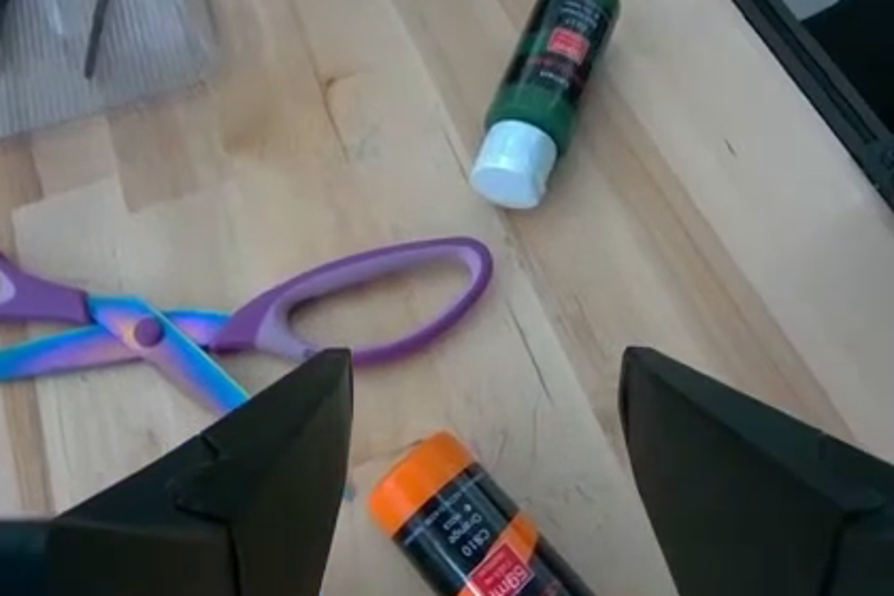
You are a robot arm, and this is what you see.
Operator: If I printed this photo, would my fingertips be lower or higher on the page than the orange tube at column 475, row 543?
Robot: higher
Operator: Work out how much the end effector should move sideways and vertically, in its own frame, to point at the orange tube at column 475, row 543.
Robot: 0.003 m right; 0.081 m down
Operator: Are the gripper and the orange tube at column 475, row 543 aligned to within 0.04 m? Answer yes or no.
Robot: no
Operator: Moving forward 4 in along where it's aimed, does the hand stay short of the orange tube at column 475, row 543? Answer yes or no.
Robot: no
